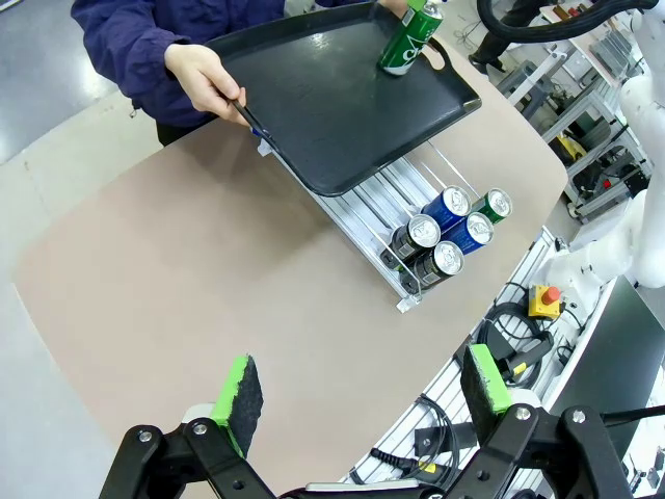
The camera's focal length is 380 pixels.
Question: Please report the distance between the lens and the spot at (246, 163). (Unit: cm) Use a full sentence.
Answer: The estimated depth of the spot at (246, 163) from the camera is 62.7 centimetres.

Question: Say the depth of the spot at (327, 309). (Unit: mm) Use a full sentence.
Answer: Seen from the camera, the spot at (327, 309) lies at a depth of 583 millimetres.

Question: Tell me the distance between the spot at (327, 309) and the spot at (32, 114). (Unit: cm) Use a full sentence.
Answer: The segment joining the spot at (327, 309) and the spot at (32, 114) has a length of 189.6 centimetres.

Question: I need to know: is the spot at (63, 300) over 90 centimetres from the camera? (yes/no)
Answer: no

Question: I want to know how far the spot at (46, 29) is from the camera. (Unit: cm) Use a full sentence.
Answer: The camera is separated from the spot at (46, 29) by 156.7 centimetres.

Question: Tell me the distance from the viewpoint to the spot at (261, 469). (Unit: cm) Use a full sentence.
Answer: Along the camera's viewing axis, the spot at (261, 469) is 47.2 centimetres out.

